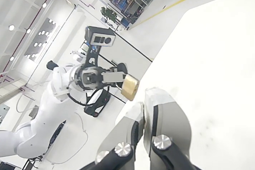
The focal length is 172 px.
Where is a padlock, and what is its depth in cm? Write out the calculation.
Location: (129, 87)
Edge pixels: (126, 98), (133, 77)
Apparent size = sqrt((133 - 126)^2 + (98 - 77)^2) = 22 px
True size: about 4.3 cm
Depth = focal length * true size / apparent size = 172 * 4.3 / 22 = 33.6 cm
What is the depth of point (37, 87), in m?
5.891
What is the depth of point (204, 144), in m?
0.309
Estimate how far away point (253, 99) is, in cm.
27.4
